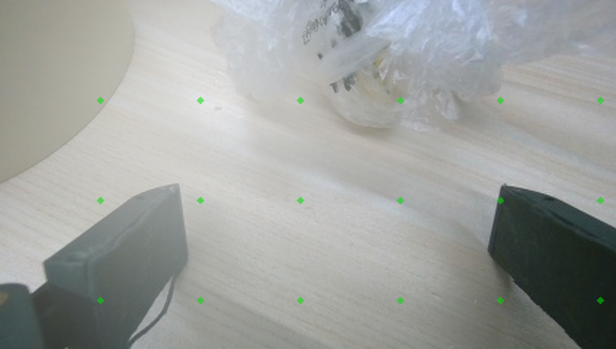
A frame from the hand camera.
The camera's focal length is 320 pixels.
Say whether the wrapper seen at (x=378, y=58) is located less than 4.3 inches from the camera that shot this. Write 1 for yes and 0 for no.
1
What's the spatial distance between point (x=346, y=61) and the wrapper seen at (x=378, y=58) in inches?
0.4
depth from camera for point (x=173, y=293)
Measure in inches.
3.6
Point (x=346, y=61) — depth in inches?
3.6
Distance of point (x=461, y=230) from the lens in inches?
4.0
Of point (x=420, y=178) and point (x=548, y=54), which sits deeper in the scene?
point (x=420, y=178)
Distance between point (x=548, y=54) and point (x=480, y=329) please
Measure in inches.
2.9
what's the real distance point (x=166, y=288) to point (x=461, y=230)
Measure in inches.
3.6
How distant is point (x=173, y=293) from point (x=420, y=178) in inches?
3.4
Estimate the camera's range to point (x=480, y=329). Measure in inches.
3.4
